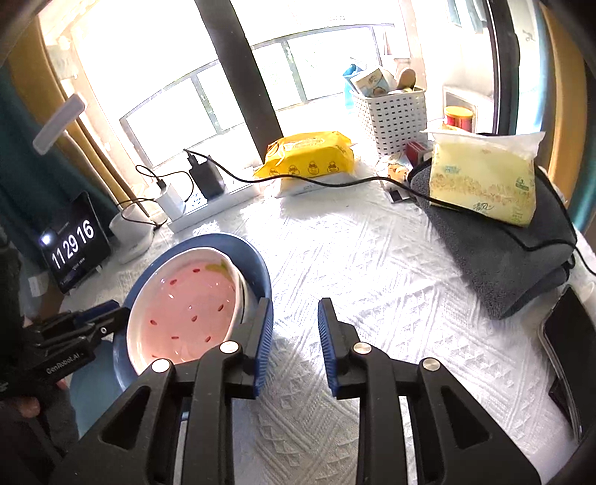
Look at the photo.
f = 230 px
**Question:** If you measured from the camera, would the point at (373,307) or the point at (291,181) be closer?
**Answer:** point at (373,307)

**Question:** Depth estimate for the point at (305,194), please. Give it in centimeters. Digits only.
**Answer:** 33.9

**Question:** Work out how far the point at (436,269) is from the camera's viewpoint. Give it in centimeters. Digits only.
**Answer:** 19.2

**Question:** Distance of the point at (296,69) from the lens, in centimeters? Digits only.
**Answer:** 142.0

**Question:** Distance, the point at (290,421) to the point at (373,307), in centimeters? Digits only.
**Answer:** 12.3

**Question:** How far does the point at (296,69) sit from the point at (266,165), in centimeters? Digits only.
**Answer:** 166.8

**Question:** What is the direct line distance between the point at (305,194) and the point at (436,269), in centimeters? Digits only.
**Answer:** 21.5

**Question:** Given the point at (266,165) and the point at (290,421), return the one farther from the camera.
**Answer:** point at (266,165)

